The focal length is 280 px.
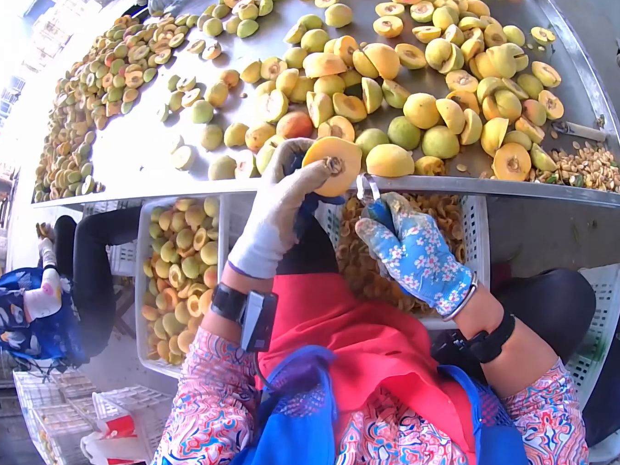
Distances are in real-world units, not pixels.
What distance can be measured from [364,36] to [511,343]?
2.161ft

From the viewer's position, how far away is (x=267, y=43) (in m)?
0.613

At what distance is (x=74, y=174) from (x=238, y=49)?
0.754m

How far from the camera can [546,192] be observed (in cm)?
29.7

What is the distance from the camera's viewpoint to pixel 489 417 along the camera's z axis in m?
0.176

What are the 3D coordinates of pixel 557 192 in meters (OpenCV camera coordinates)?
(0.363, -0.059, 0.290)

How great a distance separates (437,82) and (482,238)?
1.056 ft

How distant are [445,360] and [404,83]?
0.471m

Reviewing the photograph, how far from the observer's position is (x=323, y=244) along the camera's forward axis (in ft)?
1.679

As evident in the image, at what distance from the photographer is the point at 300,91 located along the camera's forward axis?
49.5 centimetres

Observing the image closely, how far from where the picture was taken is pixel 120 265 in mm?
868

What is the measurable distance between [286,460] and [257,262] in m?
0.213

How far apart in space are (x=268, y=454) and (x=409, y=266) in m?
0.213

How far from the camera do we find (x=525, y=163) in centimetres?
32.2

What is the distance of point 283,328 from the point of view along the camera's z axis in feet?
1.475

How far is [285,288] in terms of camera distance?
451mm

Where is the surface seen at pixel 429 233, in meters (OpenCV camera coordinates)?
(0.116, 0.001, 0.256)

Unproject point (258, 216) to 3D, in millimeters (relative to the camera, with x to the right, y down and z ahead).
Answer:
(-56, -18, 306)
